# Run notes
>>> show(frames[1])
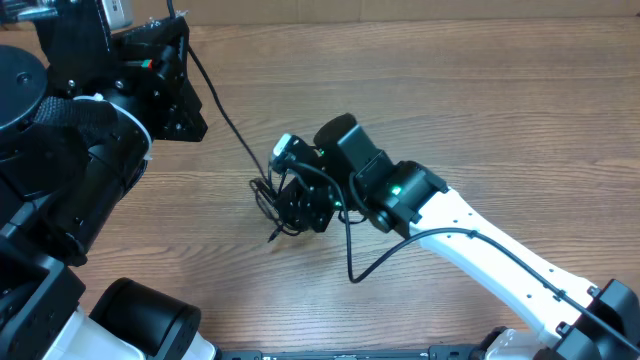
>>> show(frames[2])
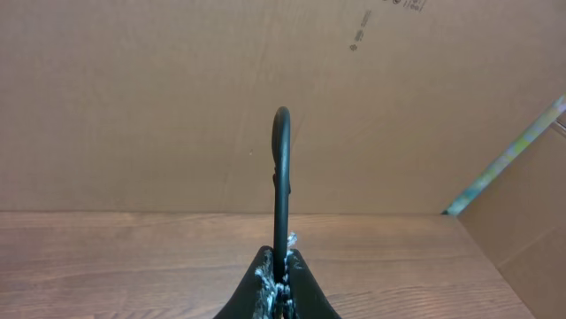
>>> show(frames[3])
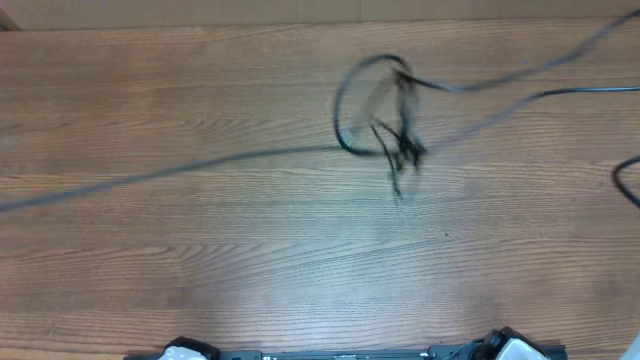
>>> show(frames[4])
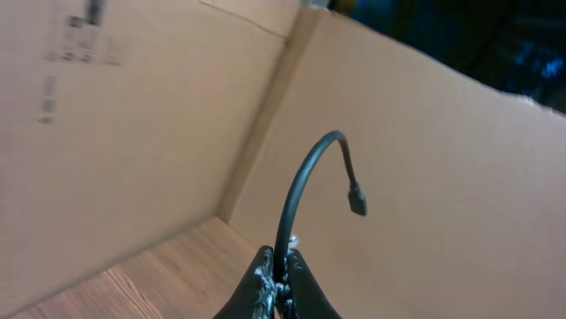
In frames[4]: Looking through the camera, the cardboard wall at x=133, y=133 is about 57.1 centimeters away.
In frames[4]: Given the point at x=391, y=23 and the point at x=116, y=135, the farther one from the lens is the point at x=391, y=23.
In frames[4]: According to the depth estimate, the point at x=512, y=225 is 62.4 centimeters from the camera.
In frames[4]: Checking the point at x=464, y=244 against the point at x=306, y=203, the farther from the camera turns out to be the point at x=306, y=203.
